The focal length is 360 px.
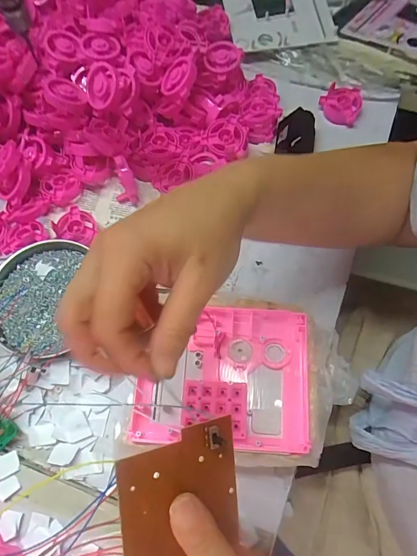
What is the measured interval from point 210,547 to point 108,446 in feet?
0.68

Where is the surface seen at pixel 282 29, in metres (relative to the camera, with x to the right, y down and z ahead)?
(0.105, -0.351, 0.564)

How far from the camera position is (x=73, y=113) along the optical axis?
1.460 ft

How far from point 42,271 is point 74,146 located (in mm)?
160

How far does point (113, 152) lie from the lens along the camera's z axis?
1.475 ft

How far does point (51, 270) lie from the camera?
0.42 metres

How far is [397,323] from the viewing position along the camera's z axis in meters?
0.46

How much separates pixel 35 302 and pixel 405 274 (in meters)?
0.62

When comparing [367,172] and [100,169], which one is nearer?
[367,172]

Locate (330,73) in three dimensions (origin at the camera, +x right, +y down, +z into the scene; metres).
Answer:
(0.170, -0.282, 0.546)

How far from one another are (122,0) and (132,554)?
58.5 cm

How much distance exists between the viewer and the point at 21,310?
404 millimetres

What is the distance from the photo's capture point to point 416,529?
0.769 feet

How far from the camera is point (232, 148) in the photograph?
45.9cm

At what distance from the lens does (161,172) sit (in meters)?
0.47

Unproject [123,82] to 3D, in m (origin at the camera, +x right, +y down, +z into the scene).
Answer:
(-0.097, -0.218, 0.438)

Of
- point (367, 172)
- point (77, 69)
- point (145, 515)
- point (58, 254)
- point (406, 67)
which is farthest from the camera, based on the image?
point (406, 67)

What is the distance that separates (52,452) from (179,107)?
1.392ft

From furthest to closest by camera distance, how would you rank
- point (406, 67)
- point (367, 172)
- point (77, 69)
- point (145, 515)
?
point (406, 67)
point (77, 69)
point (367, 172)
point (145, 515)

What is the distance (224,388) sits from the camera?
335 millimetres

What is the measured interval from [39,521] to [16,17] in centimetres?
44.8

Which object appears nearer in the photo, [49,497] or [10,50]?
[49,497]
